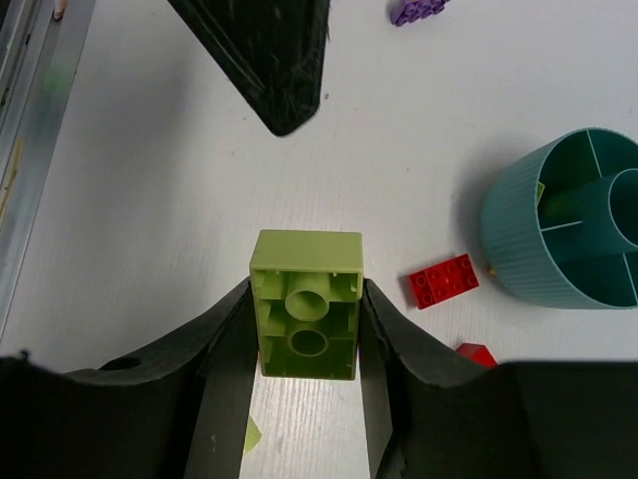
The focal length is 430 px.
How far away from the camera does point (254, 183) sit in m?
0.37

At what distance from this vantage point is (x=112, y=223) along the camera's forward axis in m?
0.33

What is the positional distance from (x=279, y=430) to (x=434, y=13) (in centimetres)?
42.8

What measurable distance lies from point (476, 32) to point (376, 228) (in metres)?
0.25

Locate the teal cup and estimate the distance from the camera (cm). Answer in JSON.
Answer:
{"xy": [525, 245], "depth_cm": 33.0}

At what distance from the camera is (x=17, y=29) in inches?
13.49

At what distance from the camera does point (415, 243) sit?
1.288ft

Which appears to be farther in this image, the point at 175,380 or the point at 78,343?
the point at 78,343

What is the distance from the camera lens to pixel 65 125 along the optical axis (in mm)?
338

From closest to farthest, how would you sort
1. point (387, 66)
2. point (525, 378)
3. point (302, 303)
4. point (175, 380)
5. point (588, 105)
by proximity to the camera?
point (525, 378) < point (175, 380) < point (302, 303) < point (387, 66) < point (588, 105)

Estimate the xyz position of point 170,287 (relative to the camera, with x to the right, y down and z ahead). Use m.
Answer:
(-0.116, 0.038, 0.336)

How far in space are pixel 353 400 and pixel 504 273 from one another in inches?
6.77

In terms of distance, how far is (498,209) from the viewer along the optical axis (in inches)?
14.35

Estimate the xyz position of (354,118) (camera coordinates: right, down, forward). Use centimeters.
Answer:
(3.3, -11.4, 39.9)

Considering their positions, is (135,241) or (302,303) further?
(135,241)

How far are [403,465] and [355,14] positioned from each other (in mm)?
435

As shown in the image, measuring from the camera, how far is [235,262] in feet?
1.15

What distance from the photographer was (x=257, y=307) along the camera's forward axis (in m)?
0.12

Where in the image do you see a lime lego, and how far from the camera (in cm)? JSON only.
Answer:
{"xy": [308, 332], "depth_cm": 12.7}
